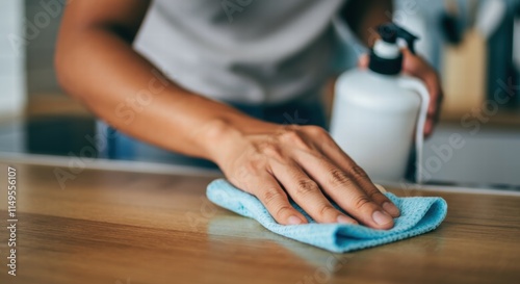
Q: What's the end-to-end length of the white spray bottle at (381, 110), in cm? Answer in JSON.
A: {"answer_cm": 16.7}
Q: Teleop here, how wide is the white spray bottle at (381, 110) so I can set the jaws, in cm? Answer in JSON.
A: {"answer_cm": 10.2}
Q: The folded cloth at (335, 233): how long, in cm? Answer in JSON.
A: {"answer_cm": 20.8}
